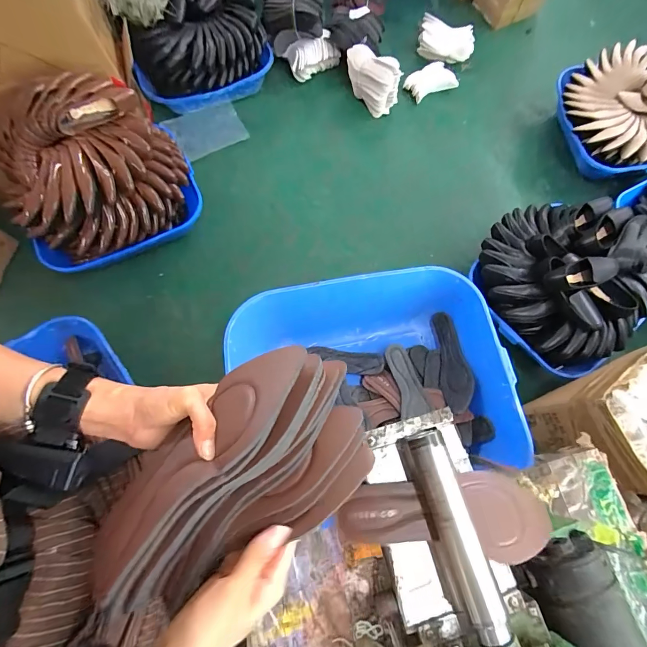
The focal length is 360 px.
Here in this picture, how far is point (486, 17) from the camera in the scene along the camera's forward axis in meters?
1.72

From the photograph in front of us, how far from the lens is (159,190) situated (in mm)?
1280

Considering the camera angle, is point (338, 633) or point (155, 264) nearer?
point (338, 633)

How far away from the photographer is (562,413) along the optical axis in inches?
39.55

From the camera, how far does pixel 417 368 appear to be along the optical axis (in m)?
0.92

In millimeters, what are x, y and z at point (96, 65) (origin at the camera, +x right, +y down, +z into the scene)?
(-769, -881, 1255)

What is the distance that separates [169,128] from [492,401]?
1.68m

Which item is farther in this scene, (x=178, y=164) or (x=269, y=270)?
(x=269, y=270)

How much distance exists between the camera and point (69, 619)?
0.33 meters

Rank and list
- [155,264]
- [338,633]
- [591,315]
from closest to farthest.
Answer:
[338,633] < [591,315] < [155,264]

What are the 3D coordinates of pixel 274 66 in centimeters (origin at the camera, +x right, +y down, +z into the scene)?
(-22.4, -119.8, 166.7)

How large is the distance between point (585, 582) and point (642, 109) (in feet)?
5.57

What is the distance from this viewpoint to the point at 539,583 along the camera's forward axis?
0.41 m

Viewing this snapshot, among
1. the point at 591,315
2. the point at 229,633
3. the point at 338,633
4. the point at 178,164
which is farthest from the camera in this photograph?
the point at 178,164

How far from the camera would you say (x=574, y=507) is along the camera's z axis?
1.906ft

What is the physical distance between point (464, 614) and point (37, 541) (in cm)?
39.3

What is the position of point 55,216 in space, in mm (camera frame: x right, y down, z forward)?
(-856, -348, 1210)

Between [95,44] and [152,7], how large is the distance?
297 millimetres

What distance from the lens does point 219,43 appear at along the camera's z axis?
1.51m

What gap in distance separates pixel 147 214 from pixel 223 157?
524 mm

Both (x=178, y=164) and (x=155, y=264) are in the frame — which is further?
(x=155, y=264)

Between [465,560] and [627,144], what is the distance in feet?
5.46

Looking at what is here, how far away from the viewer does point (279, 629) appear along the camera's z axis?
1.756 ft
